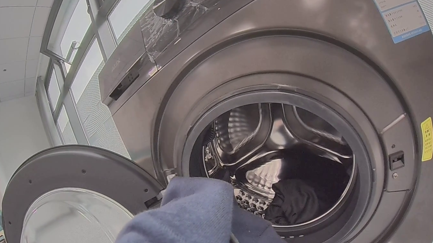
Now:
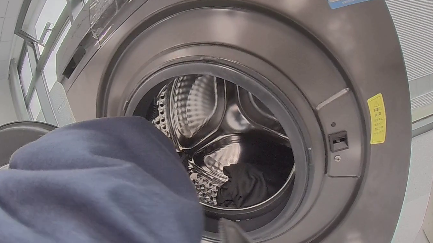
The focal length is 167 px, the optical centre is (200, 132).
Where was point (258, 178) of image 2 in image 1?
[310, 194]
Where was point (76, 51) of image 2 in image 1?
[127, 73]
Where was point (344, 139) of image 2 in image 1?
[401, 158]
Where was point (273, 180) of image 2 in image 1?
[322, 195]
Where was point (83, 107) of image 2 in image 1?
[134, 130]
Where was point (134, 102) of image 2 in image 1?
[198, 129]
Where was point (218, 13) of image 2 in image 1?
[289, 42]
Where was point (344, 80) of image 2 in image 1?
[402, 105]
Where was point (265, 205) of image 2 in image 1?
[321, 220]
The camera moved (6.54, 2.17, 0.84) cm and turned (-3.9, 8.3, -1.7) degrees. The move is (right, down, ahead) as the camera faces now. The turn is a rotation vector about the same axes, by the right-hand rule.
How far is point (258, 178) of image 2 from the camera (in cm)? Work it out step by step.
Match in image 1: (310, 194)
Lens distortion: too large to triangulate
Depth ≈ 35.7 cm
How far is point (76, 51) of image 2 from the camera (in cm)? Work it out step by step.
Match in image 1: (127, 73)
Lens distortion: too large to triangulate
Depth ≈ 27.5 cm
